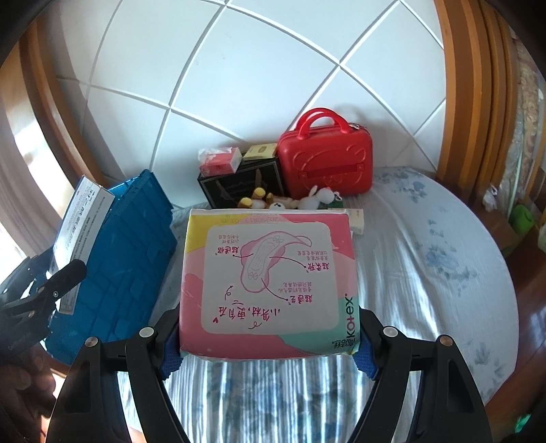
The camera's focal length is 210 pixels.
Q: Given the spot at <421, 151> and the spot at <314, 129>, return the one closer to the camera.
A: the spot at <314, 129>
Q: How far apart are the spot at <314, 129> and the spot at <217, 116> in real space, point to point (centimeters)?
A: ~33.4 centimetres
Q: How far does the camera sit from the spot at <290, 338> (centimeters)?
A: ~7.5 centimetres
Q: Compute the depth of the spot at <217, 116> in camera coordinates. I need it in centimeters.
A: ~63.1 centimetres
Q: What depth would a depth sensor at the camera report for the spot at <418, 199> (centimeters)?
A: ~59.4 centimetres
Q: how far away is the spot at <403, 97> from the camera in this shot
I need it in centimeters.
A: ~53.6 centimetres
